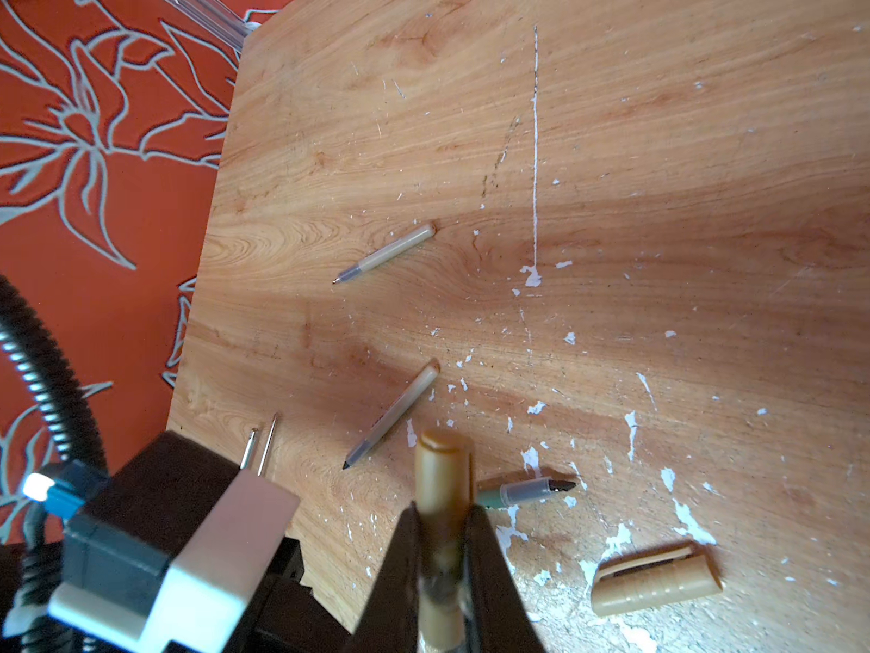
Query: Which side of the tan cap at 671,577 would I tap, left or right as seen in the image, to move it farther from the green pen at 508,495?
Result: left
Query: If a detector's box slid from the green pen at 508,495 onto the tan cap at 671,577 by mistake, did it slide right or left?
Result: right
